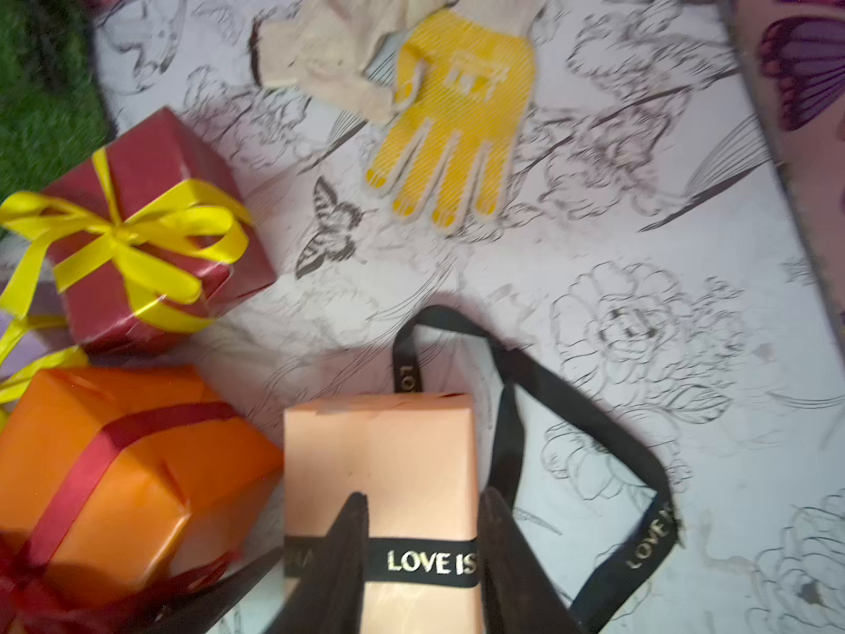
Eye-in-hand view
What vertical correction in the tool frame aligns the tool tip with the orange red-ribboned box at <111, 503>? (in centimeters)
The gripper's vertical error to the orange red-ribboned box at <111, 503>, expressed in its own frame, is 9.7 cm down.
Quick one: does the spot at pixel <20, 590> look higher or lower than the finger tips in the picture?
The spot at pixel <20, 590> is lower in the picture.
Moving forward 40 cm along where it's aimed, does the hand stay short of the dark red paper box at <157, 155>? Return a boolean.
False
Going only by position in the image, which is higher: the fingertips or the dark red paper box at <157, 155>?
The dark red paper box at <157, 155> is higher in the image.
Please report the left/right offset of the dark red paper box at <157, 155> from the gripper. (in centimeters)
Lining my fingers up with the dark red paper box at <157, 155> takes a sideways move of 20.1 cm left.
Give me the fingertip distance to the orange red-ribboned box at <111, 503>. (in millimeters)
Distance from the claw tips to the orange red-ribboned box at <111, 503> is estimated at 217 mm.
